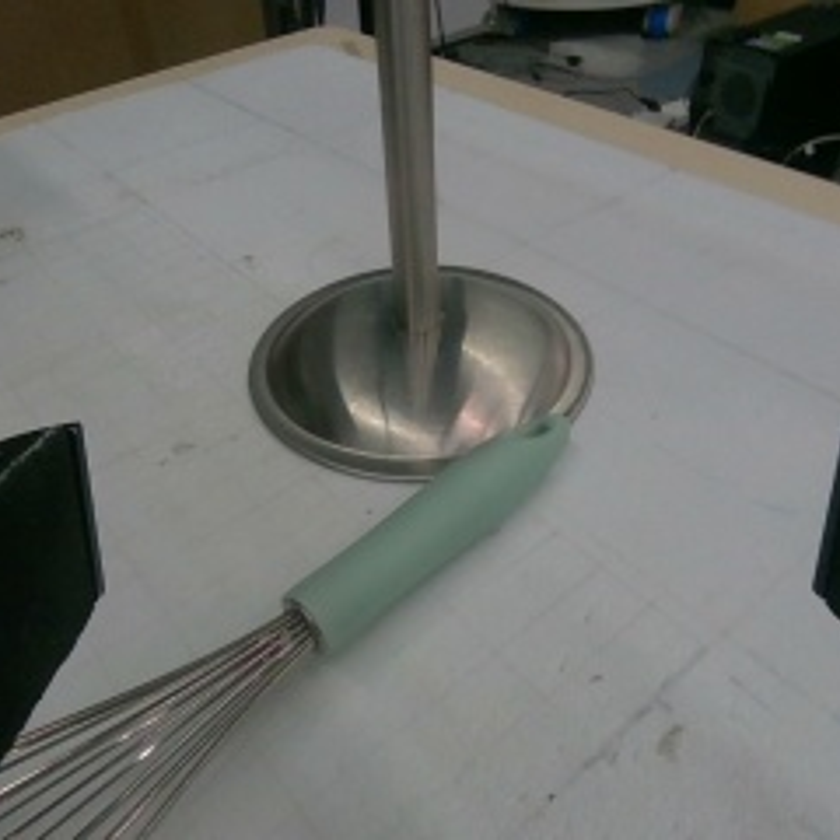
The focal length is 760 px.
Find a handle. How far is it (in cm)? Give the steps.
Pixel: (460, 509)
Edges: (414, 497), (459, 555)
Apparent size = √((459 − 414)² + (555 − 497)²) = 73 px
Real size ≈ 2.3 cm
Depth = focal length × real size / apparent size = 760 × 2.3 / 73 = 23.9 cm
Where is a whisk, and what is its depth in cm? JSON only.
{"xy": [92, 778], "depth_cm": 20.2}
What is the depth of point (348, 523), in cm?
26.3
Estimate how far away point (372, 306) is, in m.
0.346
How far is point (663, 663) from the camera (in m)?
0.217
